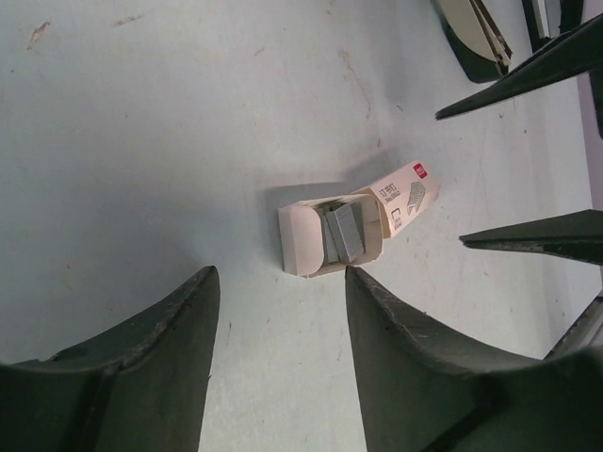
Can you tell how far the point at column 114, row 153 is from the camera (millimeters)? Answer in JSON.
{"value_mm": 130}
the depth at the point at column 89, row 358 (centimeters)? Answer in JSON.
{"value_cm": 6.8}
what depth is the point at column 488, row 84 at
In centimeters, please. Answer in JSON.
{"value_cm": 37.4}
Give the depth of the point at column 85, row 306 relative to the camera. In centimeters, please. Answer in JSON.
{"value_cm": 12.0}
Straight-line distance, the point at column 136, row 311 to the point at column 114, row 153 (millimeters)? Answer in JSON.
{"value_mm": 53}
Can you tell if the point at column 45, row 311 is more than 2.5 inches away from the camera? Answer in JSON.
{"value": true}
